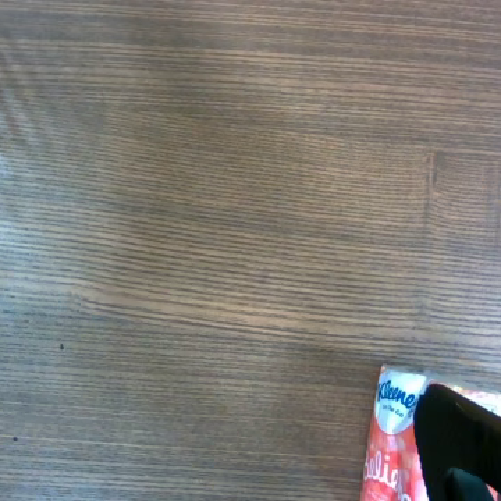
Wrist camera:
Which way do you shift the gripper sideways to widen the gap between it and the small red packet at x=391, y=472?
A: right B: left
B
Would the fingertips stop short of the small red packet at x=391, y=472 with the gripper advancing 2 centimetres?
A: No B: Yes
B
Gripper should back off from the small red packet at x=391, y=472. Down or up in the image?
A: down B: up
B
